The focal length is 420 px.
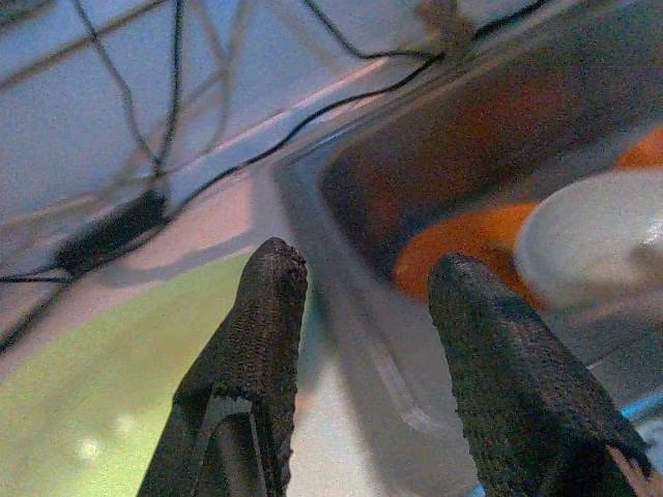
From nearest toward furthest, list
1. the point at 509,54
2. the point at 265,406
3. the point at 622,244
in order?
the point at 265,406 → the point at 622,244 → the point at 509,54

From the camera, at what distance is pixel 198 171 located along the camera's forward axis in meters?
0.505

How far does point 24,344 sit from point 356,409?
1.155ft

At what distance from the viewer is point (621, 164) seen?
1.484 ft

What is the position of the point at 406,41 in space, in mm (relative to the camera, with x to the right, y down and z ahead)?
(84, -255, 499)

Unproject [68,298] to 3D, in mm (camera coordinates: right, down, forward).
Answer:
(-264, 43, 413)

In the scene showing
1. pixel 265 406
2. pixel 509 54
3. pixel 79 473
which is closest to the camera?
pixel 265 406

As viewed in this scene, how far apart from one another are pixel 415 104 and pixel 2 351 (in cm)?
46.9

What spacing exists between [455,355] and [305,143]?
1.368 ft

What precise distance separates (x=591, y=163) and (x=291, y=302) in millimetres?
530

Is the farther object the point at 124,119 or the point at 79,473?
the point at 124,119

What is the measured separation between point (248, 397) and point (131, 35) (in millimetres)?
477

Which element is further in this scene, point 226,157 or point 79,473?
point 226,157

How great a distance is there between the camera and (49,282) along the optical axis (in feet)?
1.542

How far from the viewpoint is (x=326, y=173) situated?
1.339 feet

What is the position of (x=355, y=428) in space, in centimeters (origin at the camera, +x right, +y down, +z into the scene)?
(0.8, 6.8, 16.6)

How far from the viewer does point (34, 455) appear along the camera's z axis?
0.239 m

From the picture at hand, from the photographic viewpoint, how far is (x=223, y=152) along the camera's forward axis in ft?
1.655

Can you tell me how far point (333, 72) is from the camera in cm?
50.2

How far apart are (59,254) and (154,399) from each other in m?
0.322

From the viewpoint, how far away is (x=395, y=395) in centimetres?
17.0

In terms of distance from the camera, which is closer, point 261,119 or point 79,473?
point 79,473

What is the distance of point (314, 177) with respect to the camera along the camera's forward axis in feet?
1.319
